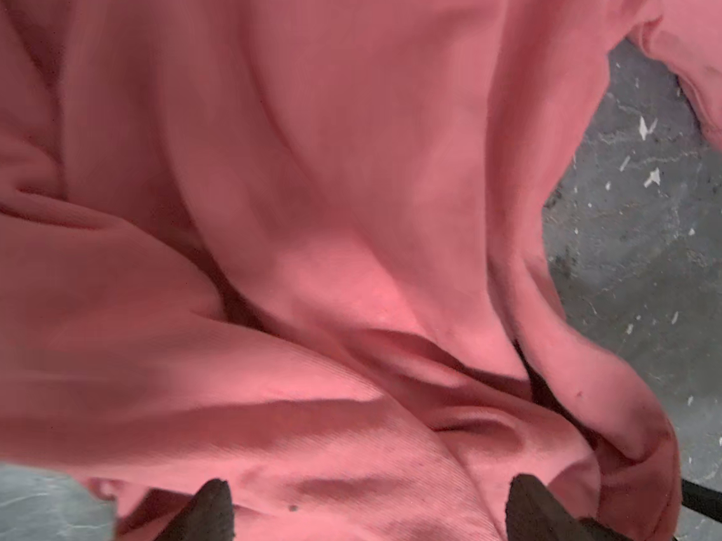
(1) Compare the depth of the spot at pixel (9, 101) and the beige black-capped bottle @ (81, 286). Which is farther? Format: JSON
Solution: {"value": null}
